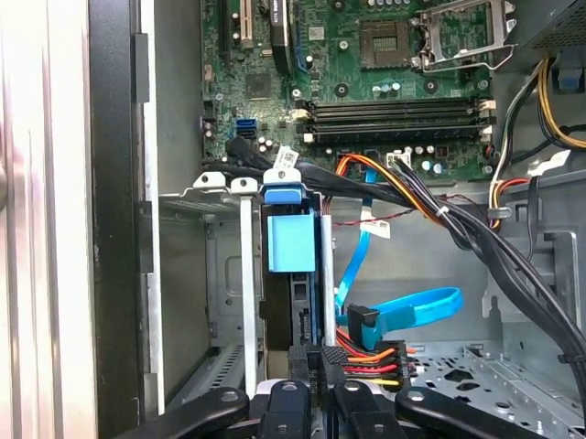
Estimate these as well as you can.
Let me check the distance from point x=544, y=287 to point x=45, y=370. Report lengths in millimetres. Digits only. 409
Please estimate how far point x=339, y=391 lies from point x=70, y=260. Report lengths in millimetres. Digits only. 317
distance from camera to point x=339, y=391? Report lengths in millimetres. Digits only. 112
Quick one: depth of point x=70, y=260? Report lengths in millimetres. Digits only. 338
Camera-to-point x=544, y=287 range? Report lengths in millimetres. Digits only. 204
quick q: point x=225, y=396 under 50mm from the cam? No
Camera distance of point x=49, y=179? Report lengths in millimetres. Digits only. 340
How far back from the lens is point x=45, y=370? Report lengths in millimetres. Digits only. 336
